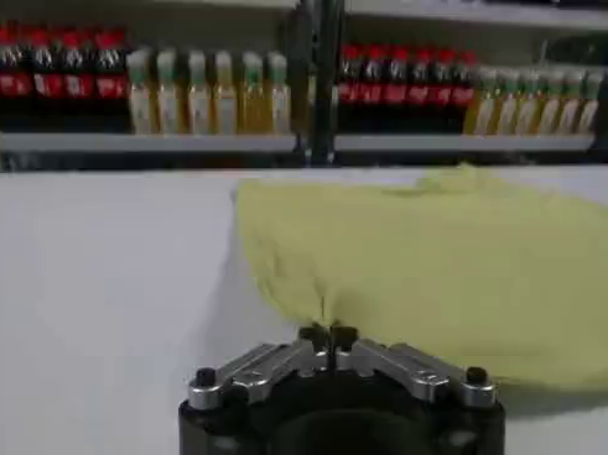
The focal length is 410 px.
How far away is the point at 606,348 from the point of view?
0.30 metres

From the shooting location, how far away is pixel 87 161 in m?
1.24

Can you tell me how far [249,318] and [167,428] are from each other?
106mm

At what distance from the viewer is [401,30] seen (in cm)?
138.3

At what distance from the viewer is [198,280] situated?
0.36 m

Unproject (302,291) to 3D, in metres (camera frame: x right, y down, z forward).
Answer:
(-0.001, 0.054, 0.344)

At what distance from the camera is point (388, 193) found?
576mm

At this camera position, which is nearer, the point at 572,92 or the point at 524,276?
the point at 524,276

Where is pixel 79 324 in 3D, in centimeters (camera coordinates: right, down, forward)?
(-16.6, 7.2, 30.0)

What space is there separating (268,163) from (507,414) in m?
1.15

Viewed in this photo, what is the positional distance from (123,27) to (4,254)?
1.07 meters

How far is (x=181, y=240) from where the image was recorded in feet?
1.40

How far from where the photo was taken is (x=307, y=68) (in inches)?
39.85

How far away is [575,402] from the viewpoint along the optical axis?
0.26 meters

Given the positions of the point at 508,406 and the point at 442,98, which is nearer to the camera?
the point at 508,406

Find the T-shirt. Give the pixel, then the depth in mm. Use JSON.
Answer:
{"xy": [476, 267], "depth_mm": 409}

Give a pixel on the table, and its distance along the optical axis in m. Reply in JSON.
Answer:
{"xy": [55, 297], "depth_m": 0.327}

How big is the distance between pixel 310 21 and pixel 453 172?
1.801 ft

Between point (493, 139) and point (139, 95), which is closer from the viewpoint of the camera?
point (139, 95)
